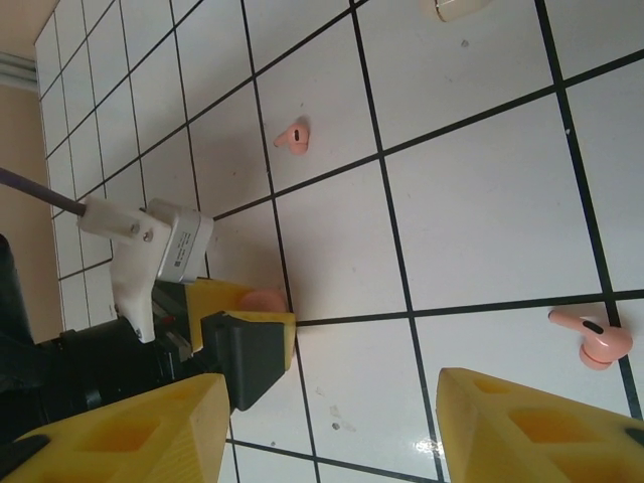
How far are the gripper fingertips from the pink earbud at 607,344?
13.9 cm
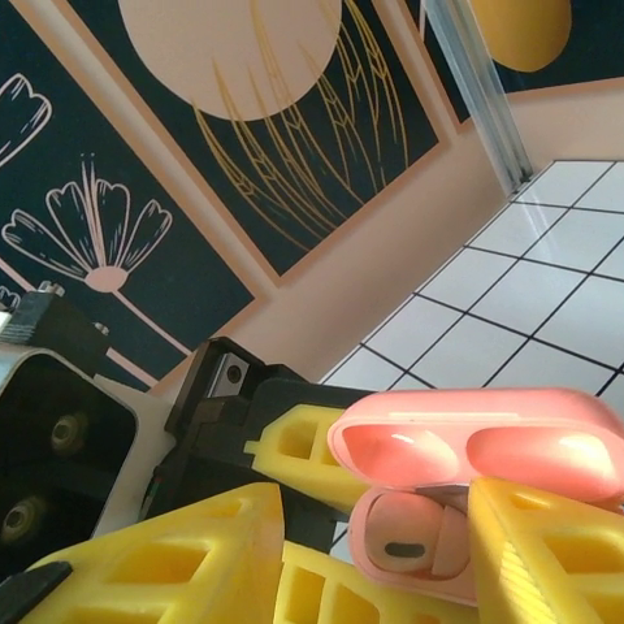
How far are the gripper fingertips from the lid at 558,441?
3.5 cm
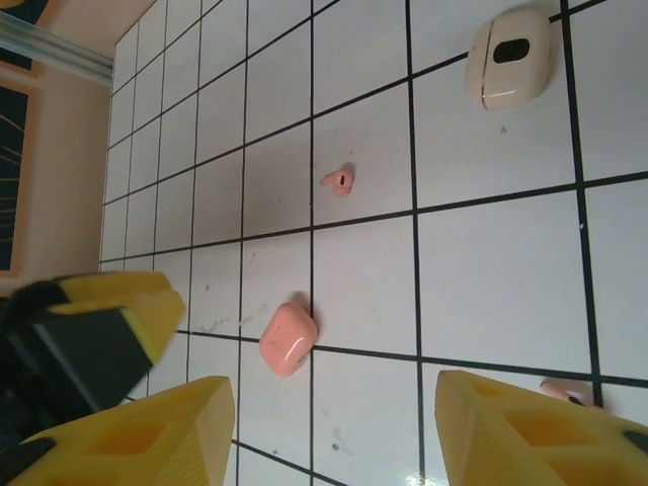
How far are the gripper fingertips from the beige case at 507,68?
21.1 cm
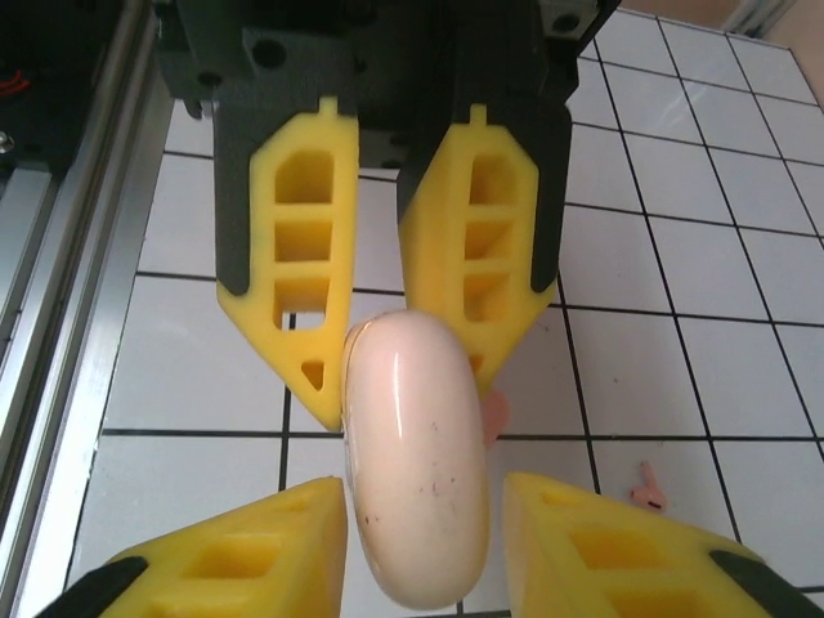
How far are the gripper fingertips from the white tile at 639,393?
32.3 cm
